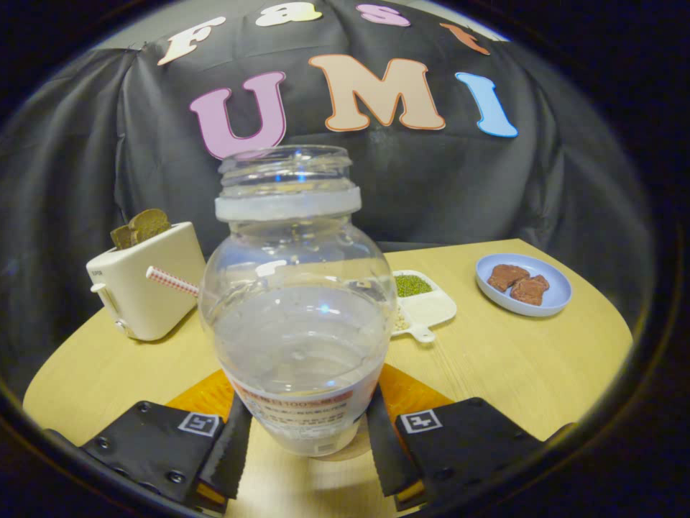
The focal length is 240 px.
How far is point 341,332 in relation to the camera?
0.209 ft

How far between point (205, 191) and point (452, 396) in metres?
0.758

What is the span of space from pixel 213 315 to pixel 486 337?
0.306 m

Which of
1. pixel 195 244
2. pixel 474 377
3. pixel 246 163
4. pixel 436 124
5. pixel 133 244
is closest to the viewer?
pixel 246 163

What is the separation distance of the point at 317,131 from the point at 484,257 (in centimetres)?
51.6

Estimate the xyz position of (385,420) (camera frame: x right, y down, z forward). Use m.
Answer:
(0.020, 0.075, 0.074)

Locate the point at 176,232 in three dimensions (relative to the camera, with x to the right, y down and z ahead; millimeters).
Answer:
(-283, -55, 324)

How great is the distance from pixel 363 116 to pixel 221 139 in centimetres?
39.6

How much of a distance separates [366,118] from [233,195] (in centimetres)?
60.3

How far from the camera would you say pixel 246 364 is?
6.0cm

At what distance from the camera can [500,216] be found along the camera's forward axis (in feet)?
1.955

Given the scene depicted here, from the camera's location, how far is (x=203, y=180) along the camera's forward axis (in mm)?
565

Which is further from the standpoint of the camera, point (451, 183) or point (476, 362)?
point (451, 183)

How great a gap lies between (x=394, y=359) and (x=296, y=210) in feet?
0.785

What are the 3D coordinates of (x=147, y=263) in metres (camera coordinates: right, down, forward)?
(-0.278, 0.004, 0.249)

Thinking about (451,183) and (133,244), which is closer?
(133,244)

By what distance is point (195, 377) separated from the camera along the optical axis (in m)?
0.210

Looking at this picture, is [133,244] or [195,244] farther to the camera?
[195,244]

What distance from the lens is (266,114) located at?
0.492 metres

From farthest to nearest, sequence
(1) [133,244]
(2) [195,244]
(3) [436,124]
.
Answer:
(3) [436,124] → (2) [195,244] → (1) [133,244]

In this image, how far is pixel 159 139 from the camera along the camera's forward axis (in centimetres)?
48.4

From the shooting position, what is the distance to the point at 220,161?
0.545m

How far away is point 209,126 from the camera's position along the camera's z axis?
19.46 inches
